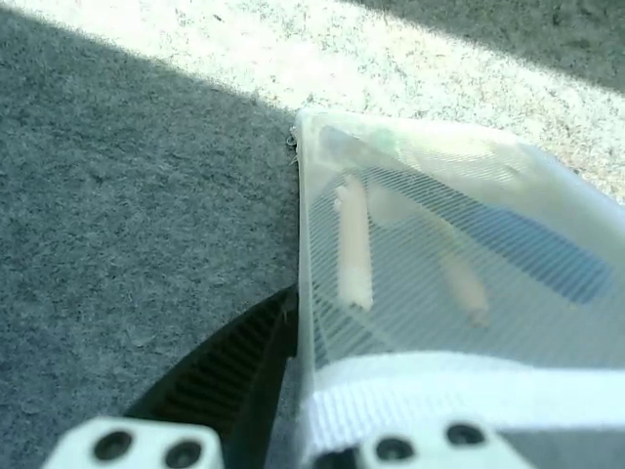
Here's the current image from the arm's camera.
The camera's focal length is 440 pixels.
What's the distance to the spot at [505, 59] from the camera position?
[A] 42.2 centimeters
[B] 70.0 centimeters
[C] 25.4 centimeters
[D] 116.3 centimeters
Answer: C
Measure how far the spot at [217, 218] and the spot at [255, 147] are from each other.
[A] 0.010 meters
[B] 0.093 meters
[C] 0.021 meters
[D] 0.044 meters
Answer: D
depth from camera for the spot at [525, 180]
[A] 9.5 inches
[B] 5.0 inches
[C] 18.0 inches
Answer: A
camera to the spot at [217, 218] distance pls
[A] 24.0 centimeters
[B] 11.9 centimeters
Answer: A
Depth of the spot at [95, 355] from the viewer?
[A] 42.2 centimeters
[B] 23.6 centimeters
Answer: B
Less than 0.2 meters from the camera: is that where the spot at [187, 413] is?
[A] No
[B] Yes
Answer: B
